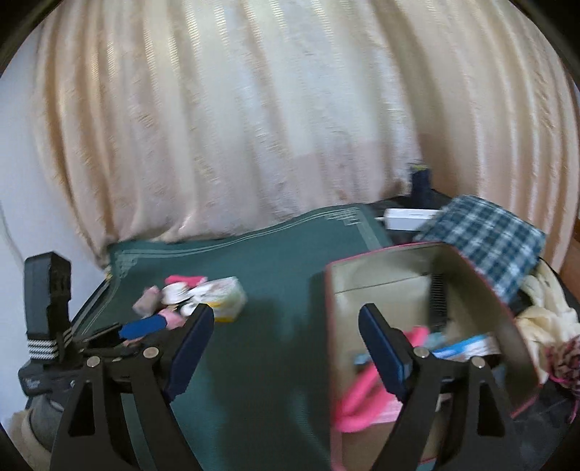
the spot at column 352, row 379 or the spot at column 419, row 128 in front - the spot at column 352, row 379
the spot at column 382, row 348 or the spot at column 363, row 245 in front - the spot at column 382, row 348
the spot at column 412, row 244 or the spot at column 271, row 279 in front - the spot at column 412, row 244
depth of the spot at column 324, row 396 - 187 mm
